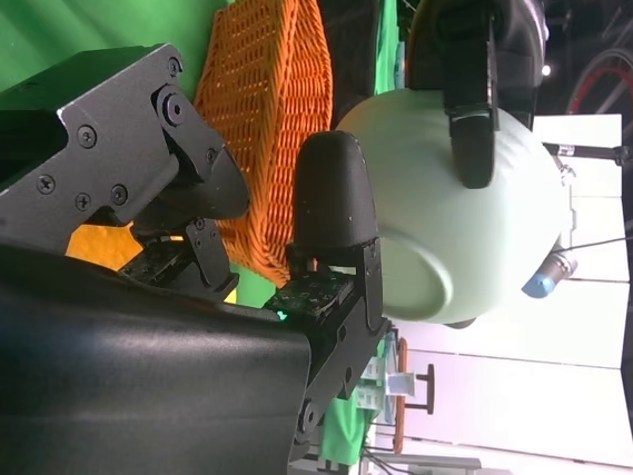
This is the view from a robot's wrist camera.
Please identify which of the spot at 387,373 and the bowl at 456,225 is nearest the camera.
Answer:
The bowl at 456,225
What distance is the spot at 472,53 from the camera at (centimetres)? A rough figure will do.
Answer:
24 centimetres
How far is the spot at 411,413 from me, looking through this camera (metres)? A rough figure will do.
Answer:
1.95 metres
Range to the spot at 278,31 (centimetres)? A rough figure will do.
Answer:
31 centimetres
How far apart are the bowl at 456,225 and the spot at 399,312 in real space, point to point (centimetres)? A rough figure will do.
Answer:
10 centimetres
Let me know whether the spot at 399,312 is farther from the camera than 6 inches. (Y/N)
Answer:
Y
